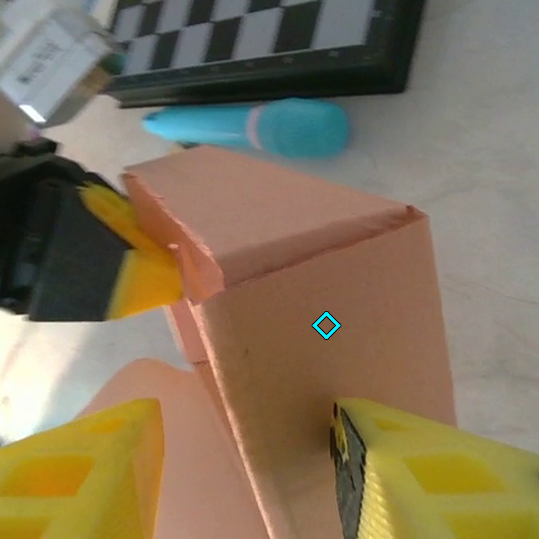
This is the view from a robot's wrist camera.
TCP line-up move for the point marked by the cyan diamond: right by 1.6 centimeters; up by 1.5 centimeters
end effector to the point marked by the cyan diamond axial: 1.1 centimeters
